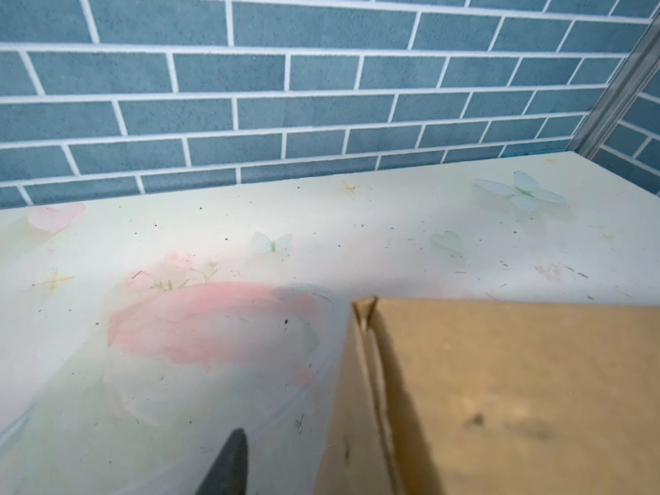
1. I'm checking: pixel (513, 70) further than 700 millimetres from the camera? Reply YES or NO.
NO
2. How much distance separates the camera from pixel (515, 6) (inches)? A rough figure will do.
about 17 inches
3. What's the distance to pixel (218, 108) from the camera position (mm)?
about 351 millimetres
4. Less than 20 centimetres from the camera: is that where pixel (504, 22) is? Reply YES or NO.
NO
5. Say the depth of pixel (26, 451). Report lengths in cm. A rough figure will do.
about 15 centimetres
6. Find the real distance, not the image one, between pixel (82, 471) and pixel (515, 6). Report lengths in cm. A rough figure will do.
about 61 centimetres
